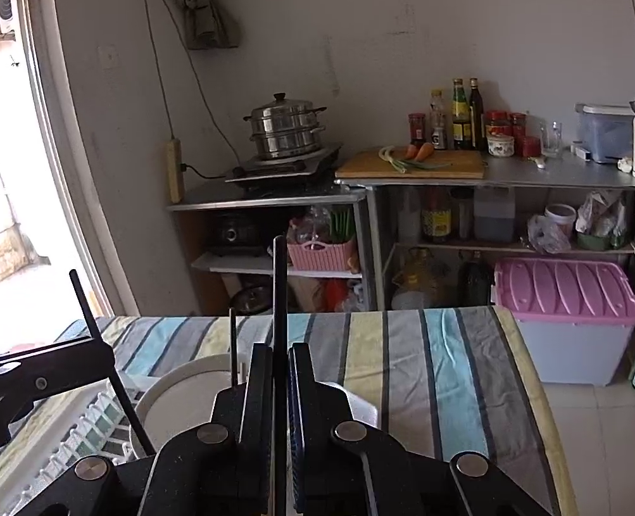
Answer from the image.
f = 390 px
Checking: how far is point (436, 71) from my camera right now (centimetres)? about 128.1 cm
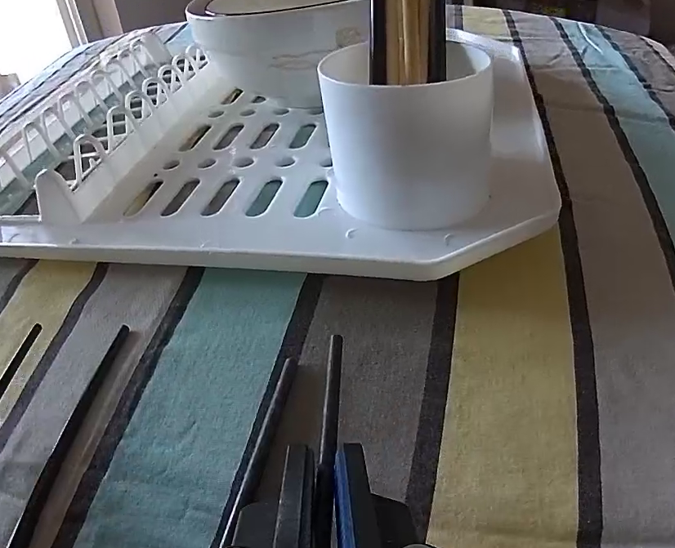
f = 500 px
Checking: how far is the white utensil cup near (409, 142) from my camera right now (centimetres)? about 17.1 cm
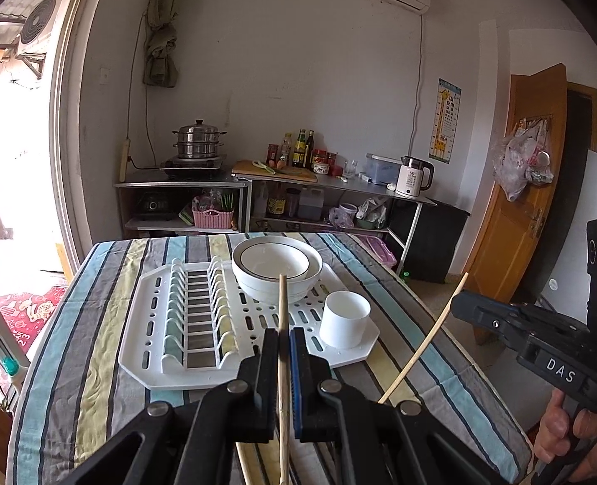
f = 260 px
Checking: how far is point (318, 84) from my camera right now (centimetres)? about 146.6 cm
